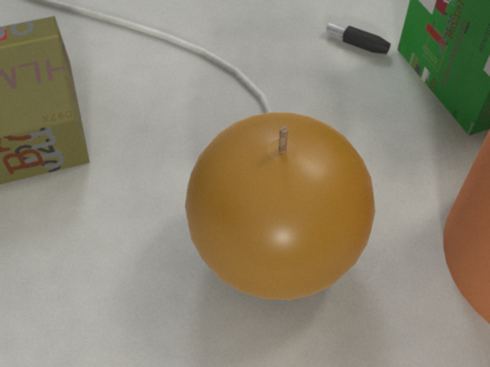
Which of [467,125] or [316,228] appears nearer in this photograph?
[316,228]

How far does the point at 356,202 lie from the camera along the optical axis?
7.39 inches

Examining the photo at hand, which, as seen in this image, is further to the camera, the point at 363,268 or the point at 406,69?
the point at 406,69

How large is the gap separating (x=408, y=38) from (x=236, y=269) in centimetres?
16.6

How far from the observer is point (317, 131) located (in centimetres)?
19.4

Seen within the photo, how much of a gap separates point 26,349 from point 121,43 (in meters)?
0.168

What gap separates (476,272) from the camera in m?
0.209

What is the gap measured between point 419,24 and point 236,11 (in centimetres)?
10.2

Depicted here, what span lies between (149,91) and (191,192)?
0.356 ft

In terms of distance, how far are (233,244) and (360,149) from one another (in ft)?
0.345

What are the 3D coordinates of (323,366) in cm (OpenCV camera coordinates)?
(2.8, 6.5, 20.8)

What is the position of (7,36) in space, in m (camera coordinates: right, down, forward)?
(-0.110, -0.068, 0.271)

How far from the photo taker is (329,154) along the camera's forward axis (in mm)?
188

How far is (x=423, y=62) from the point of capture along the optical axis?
11.26 inches

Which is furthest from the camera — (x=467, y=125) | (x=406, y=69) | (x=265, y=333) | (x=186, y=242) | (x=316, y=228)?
(x=406, y=69)

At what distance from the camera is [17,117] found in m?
0.241

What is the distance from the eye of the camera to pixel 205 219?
0.190 meters

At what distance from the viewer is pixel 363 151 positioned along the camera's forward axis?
0.872 feet

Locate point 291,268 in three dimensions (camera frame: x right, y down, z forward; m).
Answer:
(0.015, 0.027, 0.184)

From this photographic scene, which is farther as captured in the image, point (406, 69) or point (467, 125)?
point (406, 69)

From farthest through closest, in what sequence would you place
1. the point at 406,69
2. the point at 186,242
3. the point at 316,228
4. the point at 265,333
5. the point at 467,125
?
the point at 406,69 > the point at 467,125 > the point at 186,242 > the point at 265,333 > the point at 316,228

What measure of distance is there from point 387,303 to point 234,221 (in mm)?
77

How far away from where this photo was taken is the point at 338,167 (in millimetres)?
187
